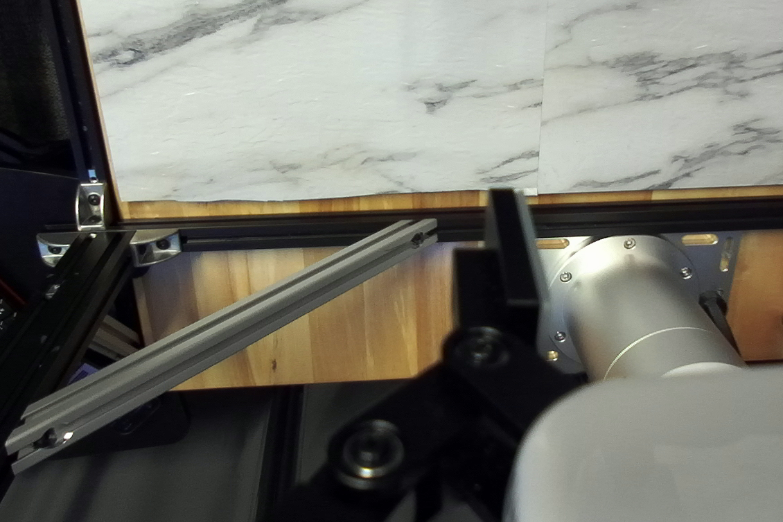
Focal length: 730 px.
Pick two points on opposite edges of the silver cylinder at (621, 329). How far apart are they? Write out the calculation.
Actual size ≈ 8.9 cm
Endpoints: (578, 353), (689, 292)
Apparent size = √((689 - 578)² + (353 - 292)²) = 127 px
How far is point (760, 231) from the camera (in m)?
0.57
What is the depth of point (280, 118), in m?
0.51
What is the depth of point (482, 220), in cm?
55.2
